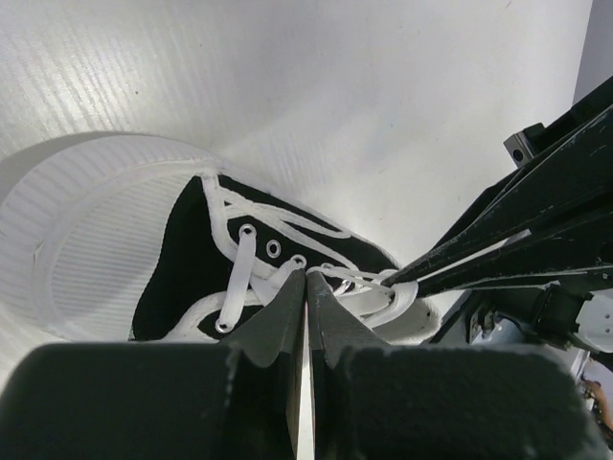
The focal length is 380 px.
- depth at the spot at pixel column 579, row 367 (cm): 87.6
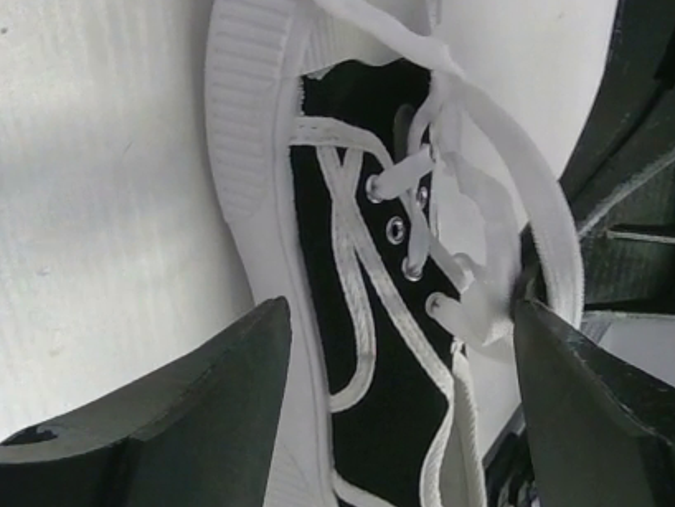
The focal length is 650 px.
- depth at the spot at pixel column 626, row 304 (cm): 17.3
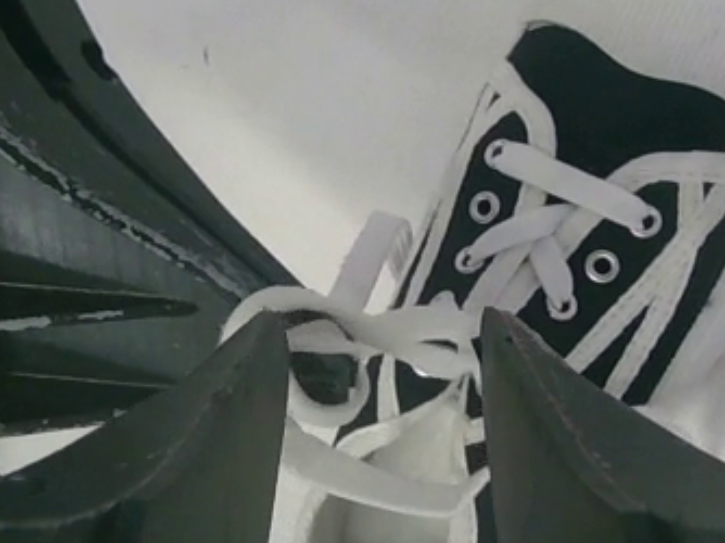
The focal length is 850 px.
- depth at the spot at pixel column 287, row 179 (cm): 34.1
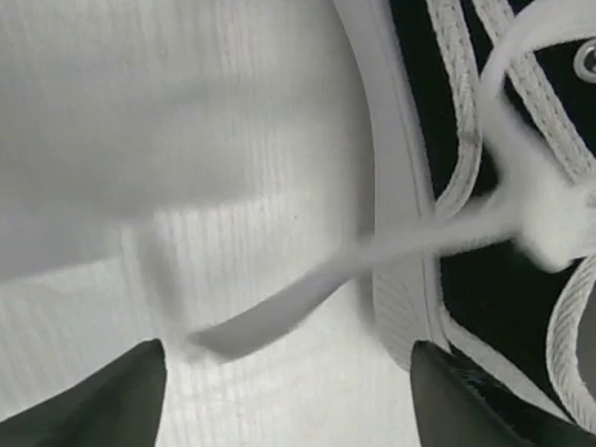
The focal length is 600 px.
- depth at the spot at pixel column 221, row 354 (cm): 20.1
